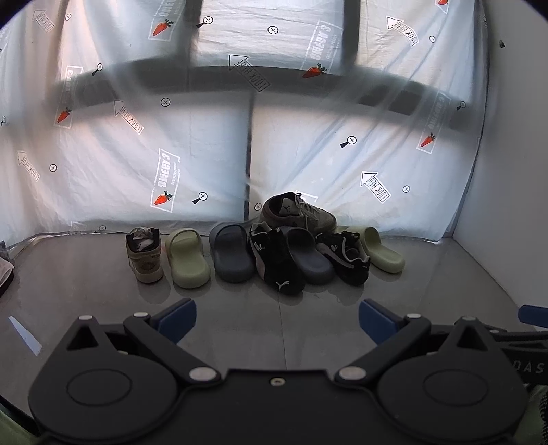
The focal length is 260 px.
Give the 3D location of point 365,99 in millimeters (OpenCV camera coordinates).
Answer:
(255, -411, 653)

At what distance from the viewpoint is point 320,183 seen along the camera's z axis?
803 mm

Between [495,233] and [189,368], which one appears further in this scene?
[495,233]

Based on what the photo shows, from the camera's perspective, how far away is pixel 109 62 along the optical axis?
51.0cm

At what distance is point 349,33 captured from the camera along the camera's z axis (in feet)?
1.803

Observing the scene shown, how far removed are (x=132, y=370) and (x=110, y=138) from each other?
843 millimetres

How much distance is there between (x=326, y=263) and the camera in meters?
0.657

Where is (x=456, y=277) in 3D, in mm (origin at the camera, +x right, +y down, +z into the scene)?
(578, 128, 690)

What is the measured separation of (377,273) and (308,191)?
1.094 ft

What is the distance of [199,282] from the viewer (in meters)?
0.576

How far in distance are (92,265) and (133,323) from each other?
0.704 m

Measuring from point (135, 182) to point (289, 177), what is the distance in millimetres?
500

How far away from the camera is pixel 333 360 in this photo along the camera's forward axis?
1.428ft

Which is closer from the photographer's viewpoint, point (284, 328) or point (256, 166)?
point (284, 328)

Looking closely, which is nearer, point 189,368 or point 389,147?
point 189,368

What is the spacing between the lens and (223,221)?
830 millimetres

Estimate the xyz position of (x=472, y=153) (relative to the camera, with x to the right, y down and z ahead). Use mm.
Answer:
(732, -322, 733)

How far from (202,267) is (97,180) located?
514 millimetres

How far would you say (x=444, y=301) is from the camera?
0.591m

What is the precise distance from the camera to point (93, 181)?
692mm

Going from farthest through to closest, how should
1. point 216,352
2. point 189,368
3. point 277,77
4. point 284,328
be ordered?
1. point 277,77
2. point 284,328
3. point 216,352
4. point 189,368

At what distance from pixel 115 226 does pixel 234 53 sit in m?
0.679

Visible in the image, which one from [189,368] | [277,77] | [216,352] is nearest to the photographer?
[189,368]
